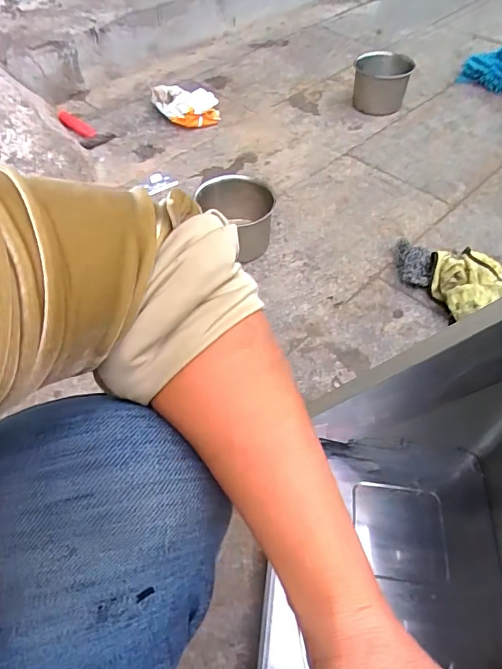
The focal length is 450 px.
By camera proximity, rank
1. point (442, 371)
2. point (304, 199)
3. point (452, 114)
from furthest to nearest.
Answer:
point (452, 114) > point (304, 199) > point (442, 371)

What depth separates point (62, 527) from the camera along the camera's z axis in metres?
0.202

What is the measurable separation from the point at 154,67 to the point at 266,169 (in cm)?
71.1

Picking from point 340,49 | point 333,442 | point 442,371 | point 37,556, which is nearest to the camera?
point 37,556

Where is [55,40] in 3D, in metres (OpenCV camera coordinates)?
(-0.555, -0.836, 1.277)

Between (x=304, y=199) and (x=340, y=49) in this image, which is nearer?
(x=304, y=199)

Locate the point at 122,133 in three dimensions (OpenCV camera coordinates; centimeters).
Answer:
(-35.2, -55.0, 122.8)

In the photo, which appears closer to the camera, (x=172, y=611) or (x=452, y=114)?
(x=172, y=611)

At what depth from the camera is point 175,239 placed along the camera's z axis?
8.83 inches

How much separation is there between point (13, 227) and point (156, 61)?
1603mm

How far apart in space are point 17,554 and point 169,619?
3.17 inches

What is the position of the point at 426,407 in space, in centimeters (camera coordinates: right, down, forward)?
(20.3, 8.4, 52.2)

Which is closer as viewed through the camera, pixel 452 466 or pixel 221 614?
pixel 221 614

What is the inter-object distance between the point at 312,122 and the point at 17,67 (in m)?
0.811

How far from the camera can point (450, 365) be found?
45.0 cm

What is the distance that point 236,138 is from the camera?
125.2 cm

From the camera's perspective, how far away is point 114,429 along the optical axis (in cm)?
22.5

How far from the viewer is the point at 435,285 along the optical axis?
0.844m

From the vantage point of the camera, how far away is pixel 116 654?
208mm

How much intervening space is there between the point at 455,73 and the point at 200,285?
1.811 meters

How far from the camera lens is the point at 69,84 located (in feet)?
4.286

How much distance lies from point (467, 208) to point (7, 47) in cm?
123.0

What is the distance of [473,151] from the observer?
1188 millimetres
